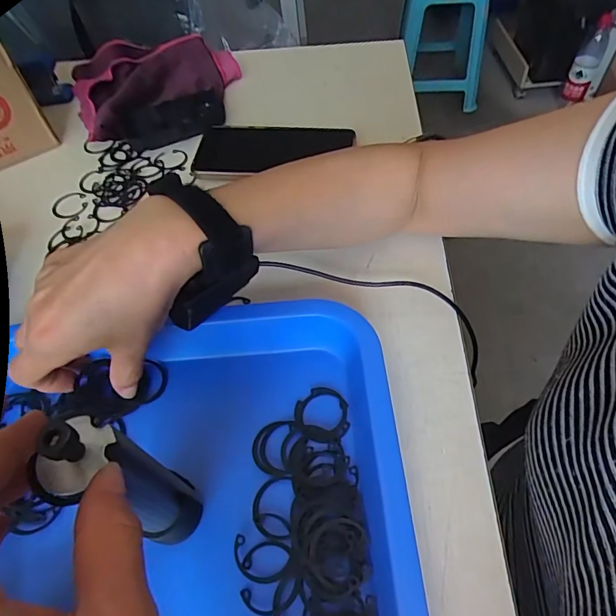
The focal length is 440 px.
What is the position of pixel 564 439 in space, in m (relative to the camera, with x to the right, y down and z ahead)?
(0.132, 0.068, 0.226)

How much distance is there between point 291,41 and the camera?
30.24 inches

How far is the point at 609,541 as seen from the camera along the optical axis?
192 millimetres

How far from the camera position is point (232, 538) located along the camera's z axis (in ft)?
0.867

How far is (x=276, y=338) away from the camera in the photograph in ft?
1.065

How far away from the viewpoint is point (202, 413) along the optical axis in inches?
12.23

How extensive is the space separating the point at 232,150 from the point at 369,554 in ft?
1.369

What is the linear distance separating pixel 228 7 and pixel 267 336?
2.020 feet

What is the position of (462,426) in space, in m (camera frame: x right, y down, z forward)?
(0.103, 0.080, 0.294)

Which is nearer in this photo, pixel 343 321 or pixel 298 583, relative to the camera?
pixel 298 583

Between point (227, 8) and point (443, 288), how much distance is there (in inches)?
23.82

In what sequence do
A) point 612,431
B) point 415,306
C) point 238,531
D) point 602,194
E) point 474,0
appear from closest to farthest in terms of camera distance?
1. point 612,431
2. point 602,194
3. point 238,531
4. point 415,306
5. point 474,0

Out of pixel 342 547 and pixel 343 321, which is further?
pixel 343 321

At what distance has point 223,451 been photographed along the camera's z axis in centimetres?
29.3

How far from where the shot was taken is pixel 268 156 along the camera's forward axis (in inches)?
19.50

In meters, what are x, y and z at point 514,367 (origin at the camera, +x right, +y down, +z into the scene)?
(0.555, 0.161, 1.181)

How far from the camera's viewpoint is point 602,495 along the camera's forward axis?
198mm

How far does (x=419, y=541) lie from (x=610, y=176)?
22.4 cm

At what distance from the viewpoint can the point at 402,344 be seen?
33.4cm

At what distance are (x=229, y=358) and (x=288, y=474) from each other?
9.8cm

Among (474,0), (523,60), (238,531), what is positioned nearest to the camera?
(238,531)

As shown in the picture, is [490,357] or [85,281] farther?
[490,357]

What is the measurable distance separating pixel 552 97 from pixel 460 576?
2114 millimetres
